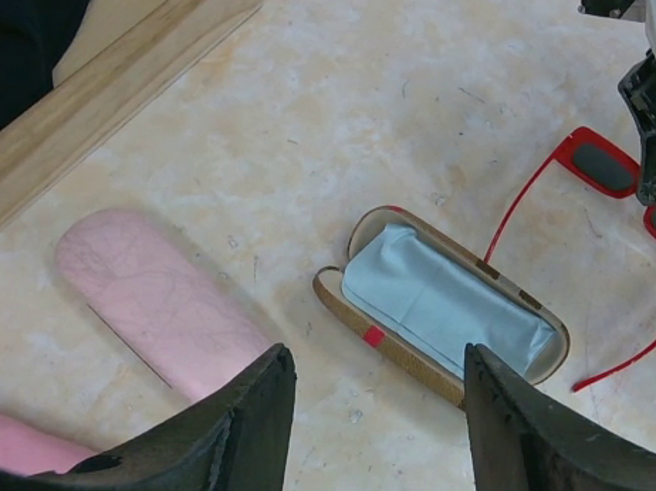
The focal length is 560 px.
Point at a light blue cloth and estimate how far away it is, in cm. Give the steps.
Location: (402, 283)
Endpoints: (362, 251), (527, 367)
Size in pixels = √((527 − 362)² + (367 − 251)²) = 202 px
Physical size ≈ 13.0 cm
Depth = focal length × physical size / size in pixels = 560 × 13.0 / 202 = 36.0 cm
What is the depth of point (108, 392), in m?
0.344
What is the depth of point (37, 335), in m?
0.348
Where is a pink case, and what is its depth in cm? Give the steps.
Location: (152, 297)
Endpoints: (120, 337), (191, 266)
Size in pixels = √((191 − 120)² + (337 − 266)²) = 100 px
Physical size ≈ 5.9 cm
Depth = focal length × physical size / size in pixels = 560 × 5.9 / 100 = 33.0 cm
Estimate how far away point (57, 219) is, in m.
0.372
